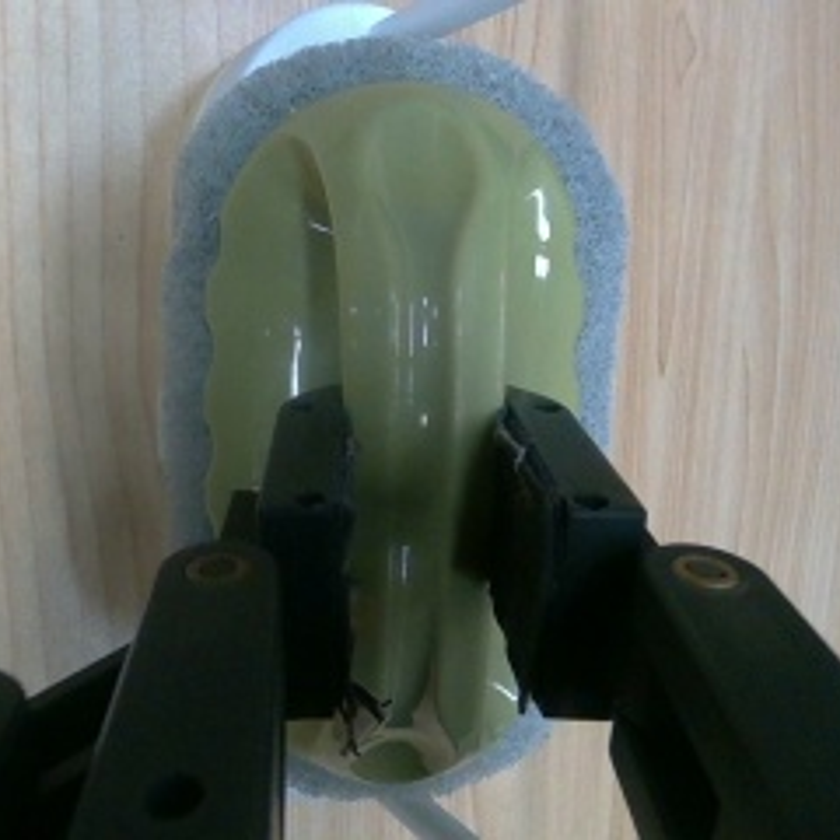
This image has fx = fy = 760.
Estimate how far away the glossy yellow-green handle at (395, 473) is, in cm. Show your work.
Physical span ≈ 9.2 cm
Edge pixels: (395, 85), (395, 778)
Apparent span = 778 - 85 = 693 px
Distance = focal length × physical span / apparent span = 760 × 9.2 / 693 = 10.1 cm
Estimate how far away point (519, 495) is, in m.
0.09
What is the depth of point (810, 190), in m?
0.28
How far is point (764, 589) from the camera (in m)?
0.07
